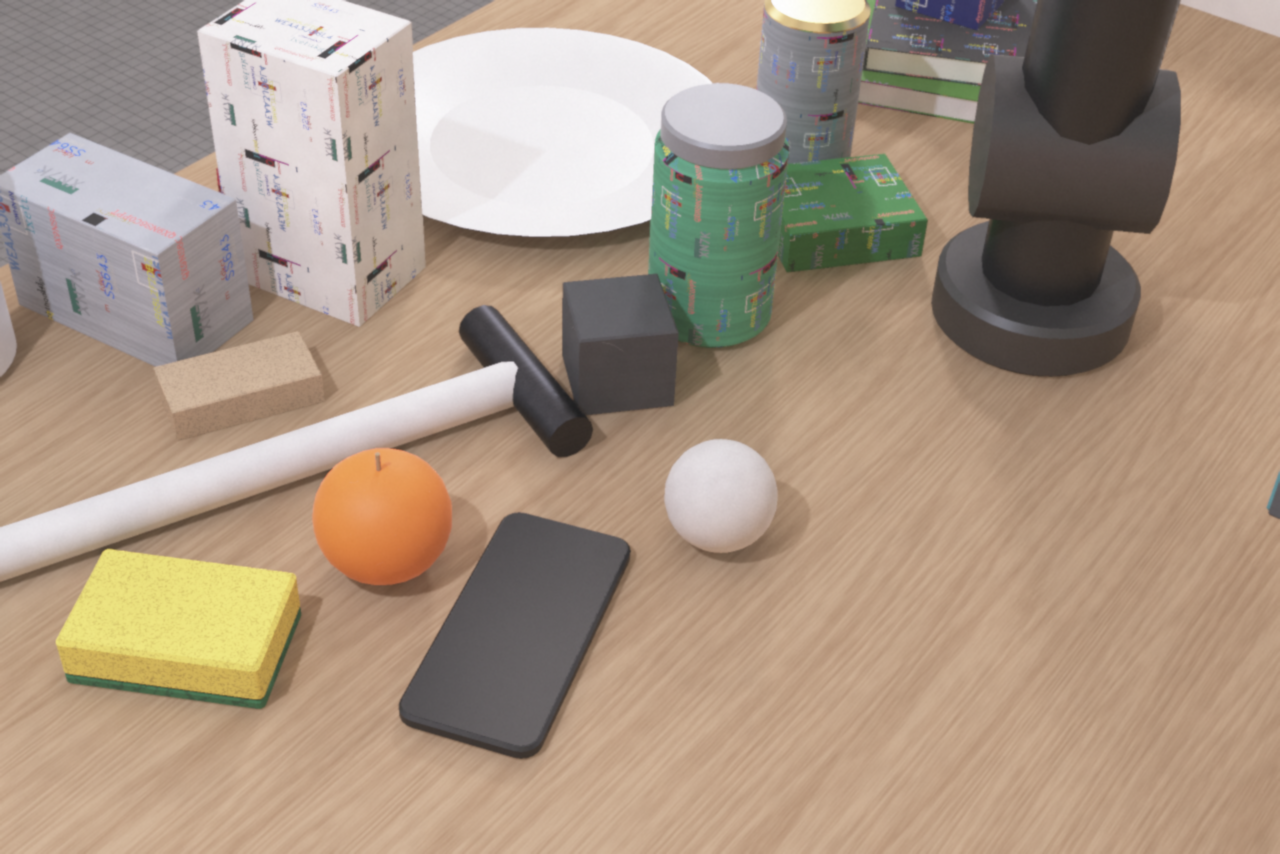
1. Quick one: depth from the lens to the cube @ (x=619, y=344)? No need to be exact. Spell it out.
Ninety-one centimetres.
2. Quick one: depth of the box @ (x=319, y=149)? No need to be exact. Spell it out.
Ninety-two centimetres.
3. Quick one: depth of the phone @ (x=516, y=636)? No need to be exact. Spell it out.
Eighty-one centimetres.
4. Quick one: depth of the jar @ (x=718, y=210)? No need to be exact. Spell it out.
Ninety-two centimetres.
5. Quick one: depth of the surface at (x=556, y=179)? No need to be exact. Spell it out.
One hundred eleven centimetres.
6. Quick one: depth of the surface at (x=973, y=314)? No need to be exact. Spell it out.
Ninety-eight centimetres.
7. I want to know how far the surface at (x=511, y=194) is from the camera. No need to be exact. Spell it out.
One hundred ten centimetres.
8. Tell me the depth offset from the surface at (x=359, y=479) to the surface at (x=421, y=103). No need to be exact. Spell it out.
Thirty-six centimetres.
